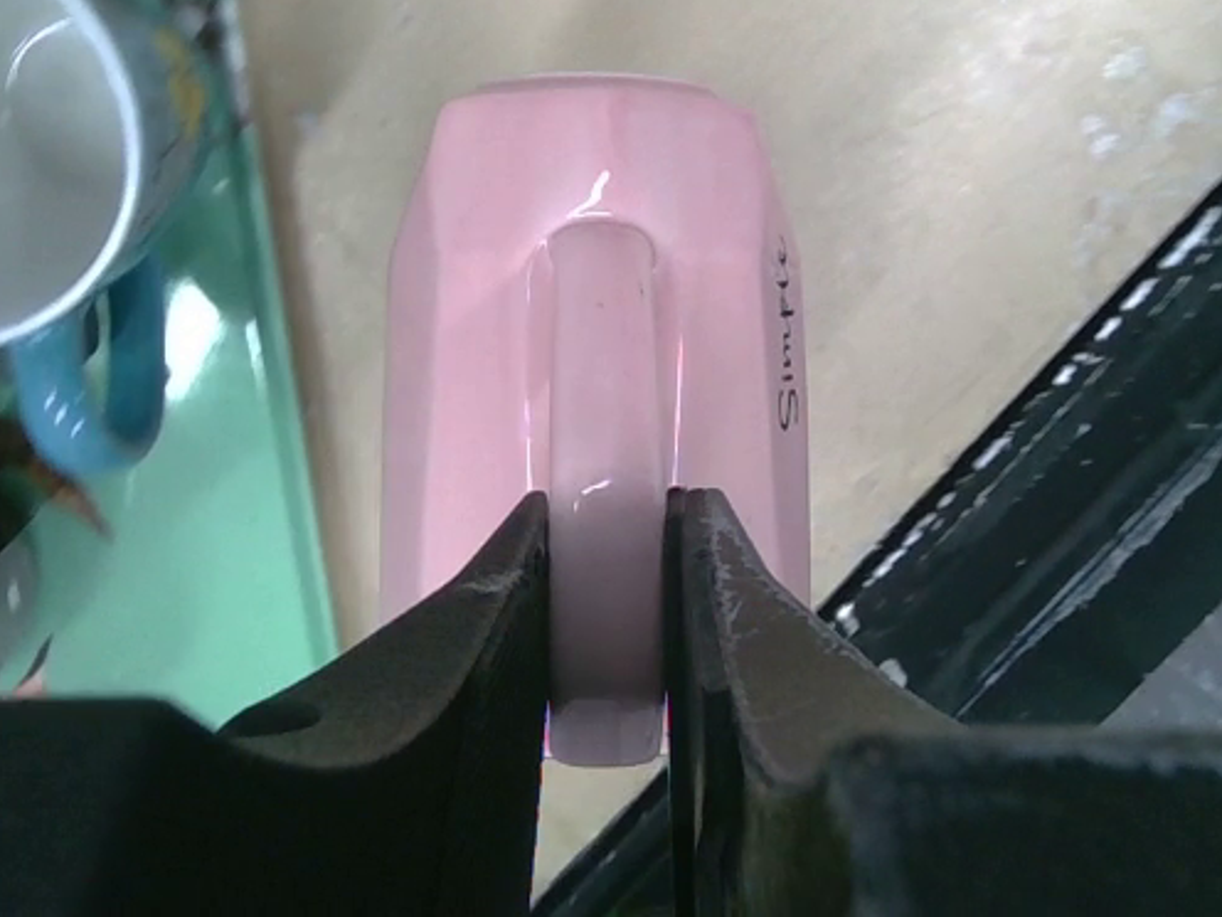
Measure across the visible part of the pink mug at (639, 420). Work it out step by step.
Actual span ≈ 7.4 cm
Opposite edges: (385, 420), (804, 420)
Apparent span = 804 - 385 = 419 px
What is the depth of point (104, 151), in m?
0.288
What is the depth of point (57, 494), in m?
0.310
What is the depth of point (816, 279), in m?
0.334
